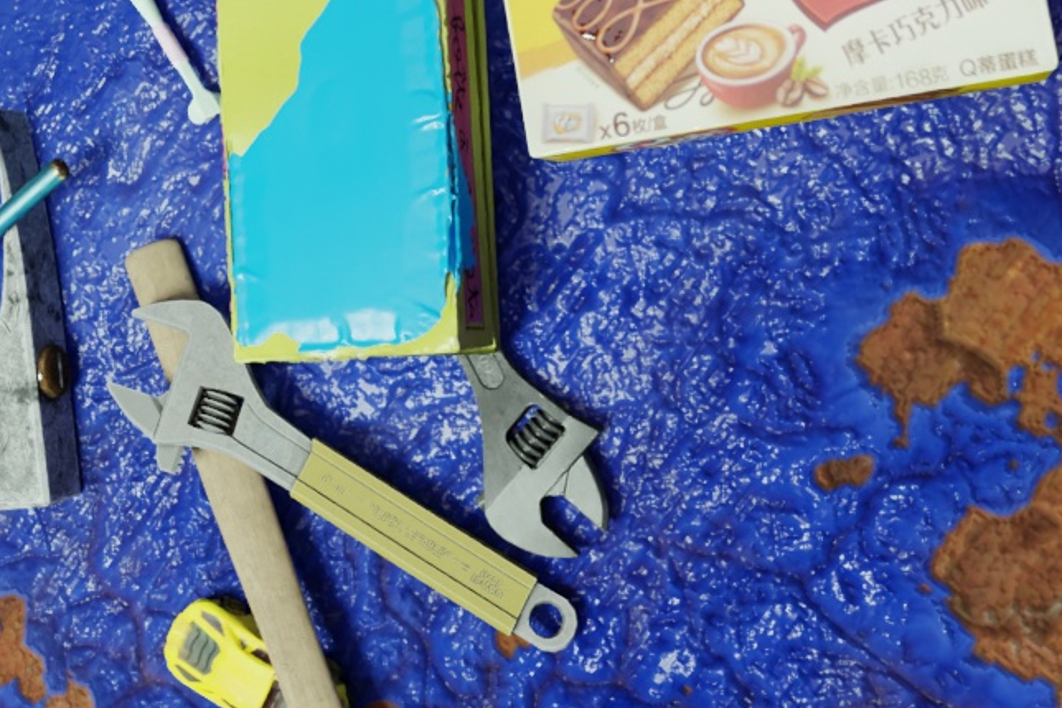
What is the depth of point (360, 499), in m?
0.75
